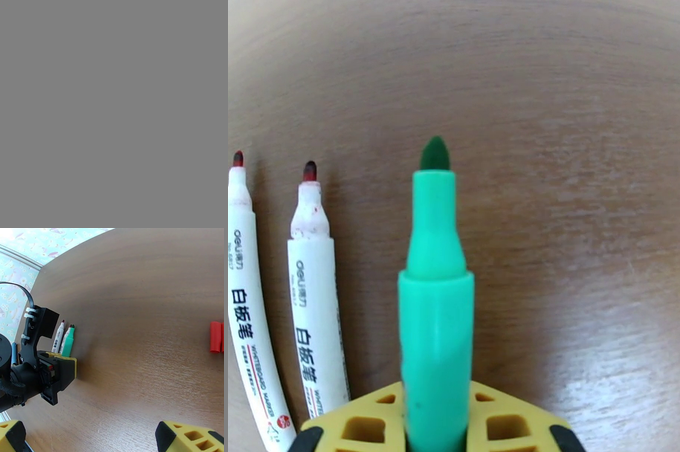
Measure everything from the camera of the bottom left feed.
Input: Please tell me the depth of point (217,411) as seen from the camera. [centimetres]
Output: roughly 14.2 centimetres
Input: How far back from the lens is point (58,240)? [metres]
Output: roughly 0.506 metres
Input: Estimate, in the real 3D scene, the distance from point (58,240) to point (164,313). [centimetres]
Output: roughly 54.5 centimetres
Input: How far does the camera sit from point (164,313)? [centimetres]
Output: roughly 22.7 centimetres
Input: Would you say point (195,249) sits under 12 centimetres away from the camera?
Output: nope
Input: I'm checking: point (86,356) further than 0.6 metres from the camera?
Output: nope
